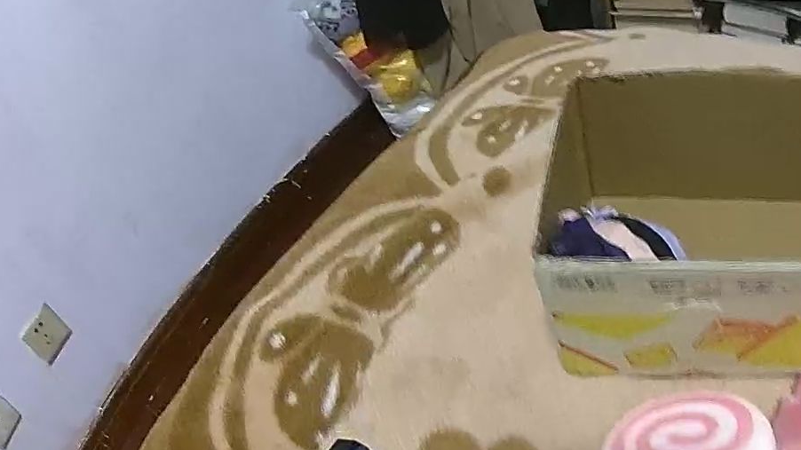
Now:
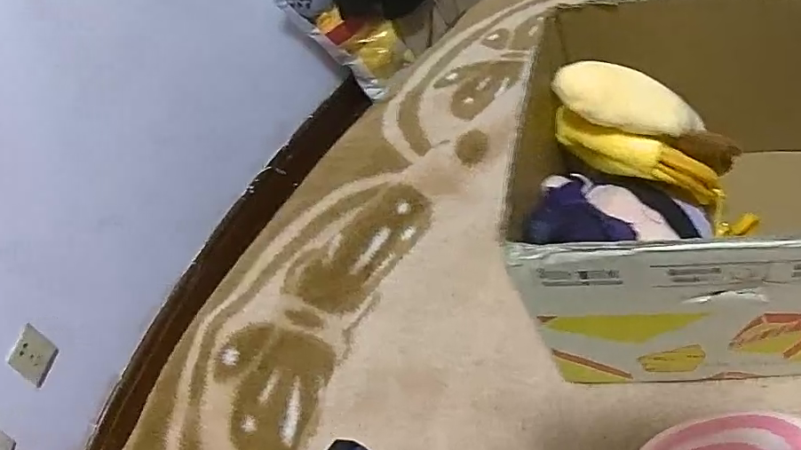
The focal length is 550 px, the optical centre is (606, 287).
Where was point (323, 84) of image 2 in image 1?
[343, 105]
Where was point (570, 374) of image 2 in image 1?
[570, 365]
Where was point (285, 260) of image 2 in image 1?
[327, 263]
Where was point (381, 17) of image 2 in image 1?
[403, 46]
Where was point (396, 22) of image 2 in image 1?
[417, 52]
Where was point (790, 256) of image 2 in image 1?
[736, 275]
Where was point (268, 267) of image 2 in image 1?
[310, 268]
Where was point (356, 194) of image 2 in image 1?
[393, 213]
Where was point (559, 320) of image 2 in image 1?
[566, 317]
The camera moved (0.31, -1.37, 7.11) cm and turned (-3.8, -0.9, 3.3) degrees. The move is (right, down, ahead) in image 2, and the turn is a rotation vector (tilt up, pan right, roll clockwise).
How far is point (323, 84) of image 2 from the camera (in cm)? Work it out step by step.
Match in image 1: (343, 105)
Lens distortion: too large to triangulate
Depth ≈ 112.4 cm
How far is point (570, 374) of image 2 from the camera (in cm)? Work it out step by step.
Match in image 1: (570, 365)
Lens distortion: small
Corrected for the turn = (570, 365) rotated by (3.8, 0.9, -3.3) degrees = (582, 330)
Parallax in y = 330 − 374 = -44 px
Pixels from centre = 330 − 287 = 43 px
Depth = (focal length × move down − pixels from centre × move ahead) / parallax = (550 × (-1.37) − 43 × 7.11) / (-44) = (-753.5 − 305.73) / (-44) = -1059.23 / (-44) = 24.1 cm
